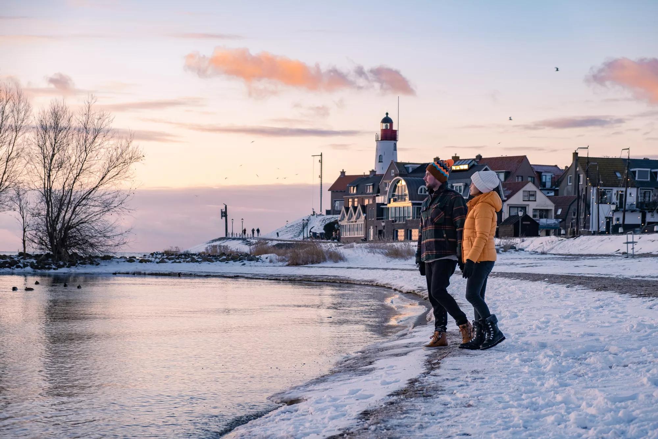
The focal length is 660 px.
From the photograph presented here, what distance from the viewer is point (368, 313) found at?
47.6 feet

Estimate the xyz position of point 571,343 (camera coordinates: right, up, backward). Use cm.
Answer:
(274, -140, -748)

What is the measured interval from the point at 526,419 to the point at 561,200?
76.1 meters

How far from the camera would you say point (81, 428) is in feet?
18.1

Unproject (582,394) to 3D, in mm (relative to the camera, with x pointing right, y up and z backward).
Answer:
(2022, -1396, -5289)

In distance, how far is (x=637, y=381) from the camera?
18.5 feet

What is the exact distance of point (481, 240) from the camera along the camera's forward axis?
7.06 m

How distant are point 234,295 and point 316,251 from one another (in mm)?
18651

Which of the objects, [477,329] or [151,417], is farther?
[477,329]

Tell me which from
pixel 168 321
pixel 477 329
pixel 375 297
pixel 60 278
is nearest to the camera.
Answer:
pixel 477 329

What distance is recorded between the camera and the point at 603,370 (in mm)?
6207

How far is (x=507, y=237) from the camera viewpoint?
53.4m

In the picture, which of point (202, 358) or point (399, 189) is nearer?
point (202, 358)

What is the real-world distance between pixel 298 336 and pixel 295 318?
279 cm

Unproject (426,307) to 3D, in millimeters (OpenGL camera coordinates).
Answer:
(2308, -2063, -15633)

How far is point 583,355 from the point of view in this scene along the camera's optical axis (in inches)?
272

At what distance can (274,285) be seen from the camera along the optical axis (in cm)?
2600

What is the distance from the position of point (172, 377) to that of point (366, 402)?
2.93m

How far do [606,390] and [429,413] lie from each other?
1.55 metres

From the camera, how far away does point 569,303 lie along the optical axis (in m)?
12.2

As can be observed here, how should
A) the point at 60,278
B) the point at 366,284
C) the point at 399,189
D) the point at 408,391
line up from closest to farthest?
the point at 408,391 < the point at 366,284 < the point at 60,278 < the point at 399,189

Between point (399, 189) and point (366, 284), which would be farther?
point (399, 189)

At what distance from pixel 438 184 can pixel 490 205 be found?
737 millimetres
